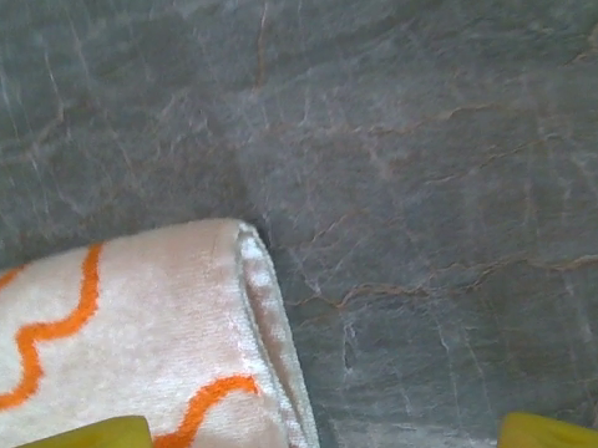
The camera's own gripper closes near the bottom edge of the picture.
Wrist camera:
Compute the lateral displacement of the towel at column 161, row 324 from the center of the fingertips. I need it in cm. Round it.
left by 5
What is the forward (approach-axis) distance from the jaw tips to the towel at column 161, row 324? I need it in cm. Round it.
6
